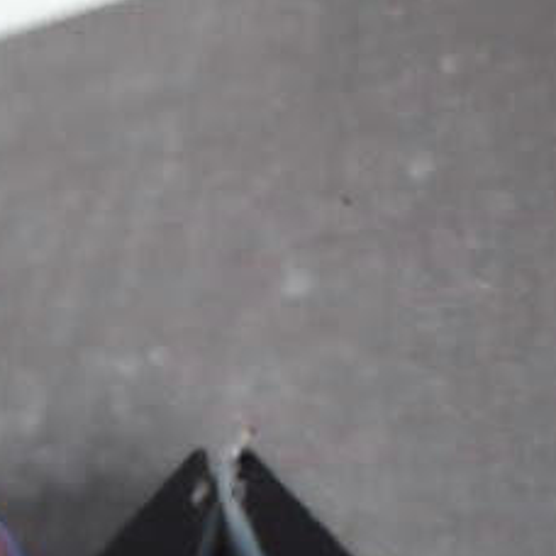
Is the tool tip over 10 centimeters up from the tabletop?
Yes
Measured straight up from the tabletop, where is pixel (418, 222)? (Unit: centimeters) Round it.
0 centimeters
